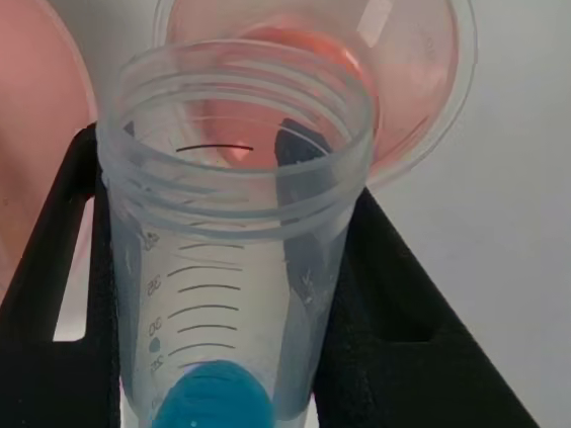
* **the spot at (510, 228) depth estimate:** 28.2 cm
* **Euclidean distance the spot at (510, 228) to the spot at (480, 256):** 1.6 cm
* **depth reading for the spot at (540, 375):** 28.1 cm
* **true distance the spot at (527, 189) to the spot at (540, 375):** 7.2 cm
